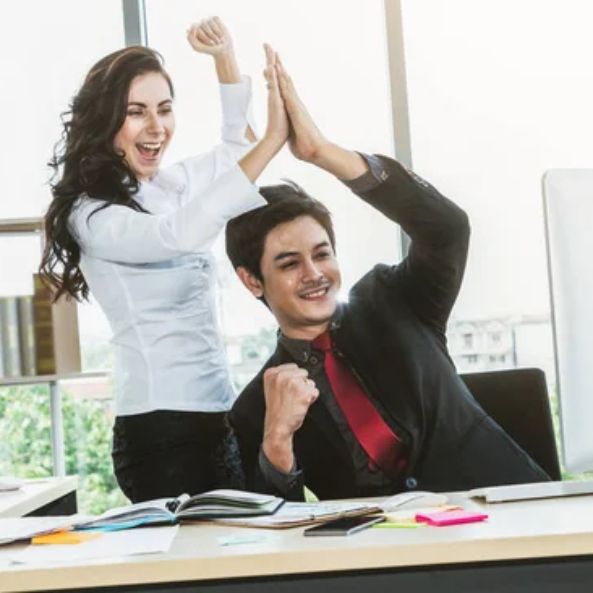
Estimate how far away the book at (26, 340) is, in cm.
335.7
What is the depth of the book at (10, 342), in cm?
333.6
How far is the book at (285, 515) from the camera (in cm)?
168.8
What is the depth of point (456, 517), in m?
1.571
